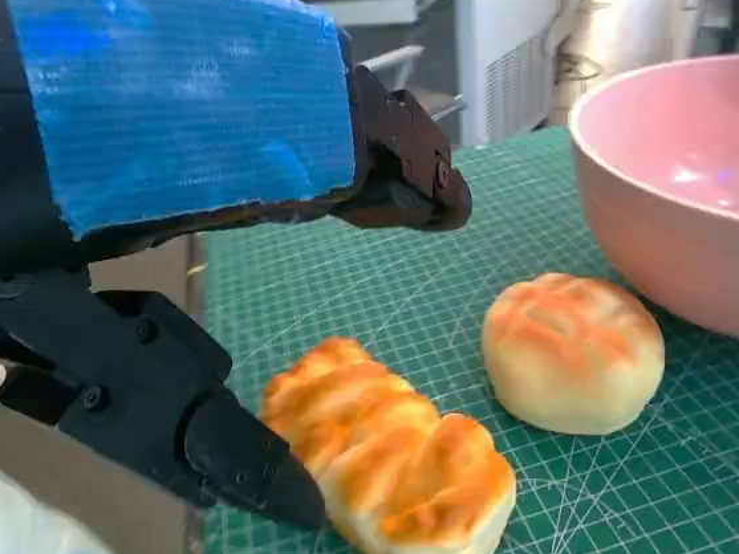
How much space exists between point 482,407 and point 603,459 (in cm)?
5.5

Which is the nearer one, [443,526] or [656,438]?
[443,526]

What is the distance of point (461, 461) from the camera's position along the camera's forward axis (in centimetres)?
16.6

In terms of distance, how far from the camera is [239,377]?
0.282 meters

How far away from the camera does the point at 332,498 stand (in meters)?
0.173

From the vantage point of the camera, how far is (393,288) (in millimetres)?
328

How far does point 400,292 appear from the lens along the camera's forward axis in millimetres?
324

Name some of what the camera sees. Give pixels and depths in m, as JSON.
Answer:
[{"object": "long glazed loaf", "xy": [390, 457], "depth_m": 0.172}, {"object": "round bun", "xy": [572, 353], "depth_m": 0.213}, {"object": "pink bowl", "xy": [689, 179], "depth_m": 0.323}]

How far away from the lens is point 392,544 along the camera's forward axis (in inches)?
6.28

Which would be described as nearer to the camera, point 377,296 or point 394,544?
point 394,544

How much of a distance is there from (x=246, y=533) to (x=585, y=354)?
0.511 feet

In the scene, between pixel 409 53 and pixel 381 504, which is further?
pixel 409 53

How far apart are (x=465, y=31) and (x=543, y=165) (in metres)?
1.138

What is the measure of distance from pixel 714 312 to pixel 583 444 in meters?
0.080

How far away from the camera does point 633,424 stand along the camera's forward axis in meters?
0.230

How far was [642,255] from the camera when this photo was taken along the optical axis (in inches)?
9.04

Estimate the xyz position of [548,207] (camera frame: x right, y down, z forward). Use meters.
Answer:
(0.131, -0.051, 0.383)

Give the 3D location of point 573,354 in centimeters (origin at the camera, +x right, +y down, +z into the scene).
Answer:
(8.3, 3.1, 21.3)
